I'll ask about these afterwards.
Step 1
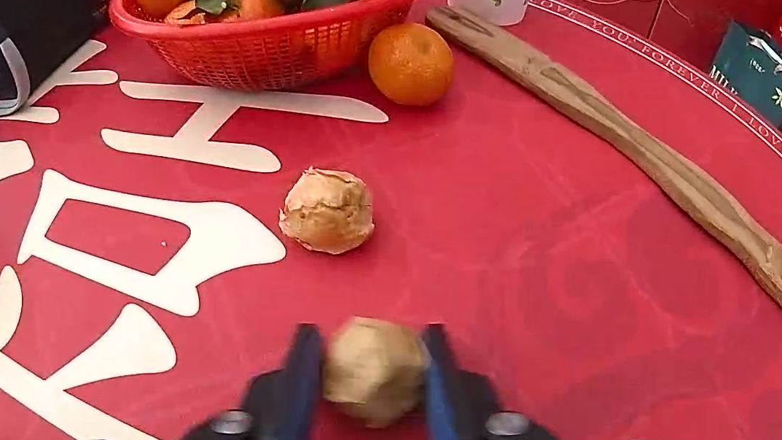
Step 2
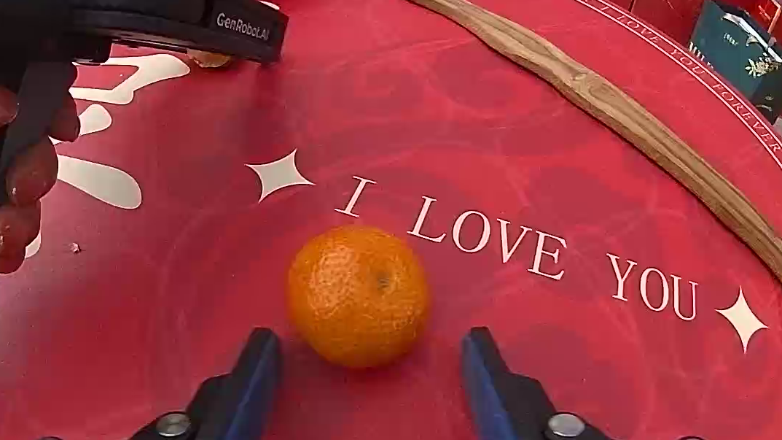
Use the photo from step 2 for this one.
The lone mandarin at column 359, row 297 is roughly 3.6 cm across.
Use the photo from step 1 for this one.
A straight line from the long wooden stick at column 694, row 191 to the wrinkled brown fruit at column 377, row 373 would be 15.9 cm long.
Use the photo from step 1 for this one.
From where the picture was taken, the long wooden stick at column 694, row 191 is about 15.9 cm away.
